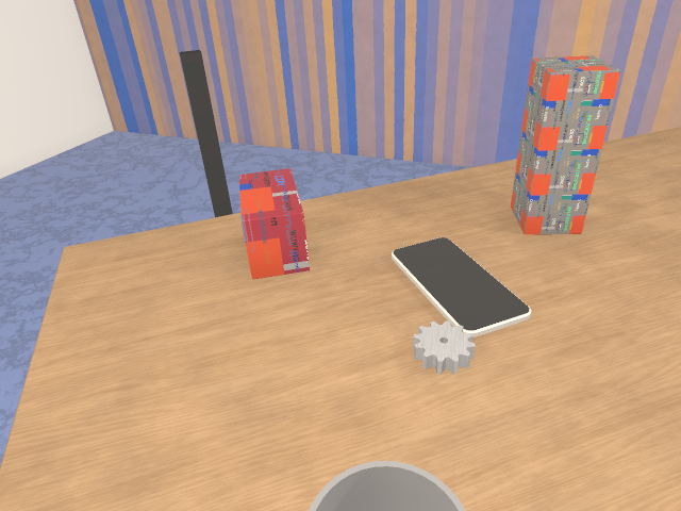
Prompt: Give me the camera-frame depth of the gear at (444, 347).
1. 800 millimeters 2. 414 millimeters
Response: 2

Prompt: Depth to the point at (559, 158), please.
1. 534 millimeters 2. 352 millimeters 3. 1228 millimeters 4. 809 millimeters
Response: 1

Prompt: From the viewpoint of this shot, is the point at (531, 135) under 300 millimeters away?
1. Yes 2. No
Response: 2

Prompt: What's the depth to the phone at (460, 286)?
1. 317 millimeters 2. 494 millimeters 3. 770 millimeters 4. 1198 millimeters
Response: 2

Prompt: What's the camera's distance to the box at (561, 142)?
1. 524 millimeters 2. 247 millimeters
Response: 1

